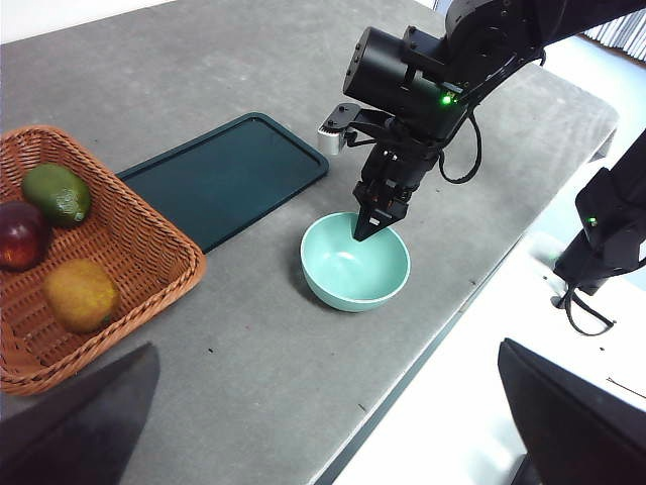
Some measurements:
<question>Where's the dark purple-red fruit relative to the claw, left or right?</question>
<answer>left</answer>
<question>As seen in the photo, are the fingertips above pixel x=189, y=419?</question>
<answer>Yes.</answer>
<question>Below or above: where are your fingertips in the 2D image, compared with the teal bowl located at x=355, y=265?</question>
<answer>Below.</answer>
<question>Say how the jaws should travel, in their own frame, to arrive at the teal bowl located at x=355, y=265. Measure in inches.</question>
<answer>right 1.1; down 5.6; forward 15.4</answer>
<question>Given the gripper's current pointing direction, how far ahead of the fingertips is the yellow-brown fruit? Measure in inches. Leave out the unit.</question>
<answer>10.3</answer>
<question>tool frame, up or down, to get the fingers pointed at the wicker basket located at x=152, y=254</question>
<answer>down</answer>
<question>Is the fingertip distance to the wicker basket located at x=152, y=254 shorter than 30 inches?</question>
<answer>Yes.</answer>
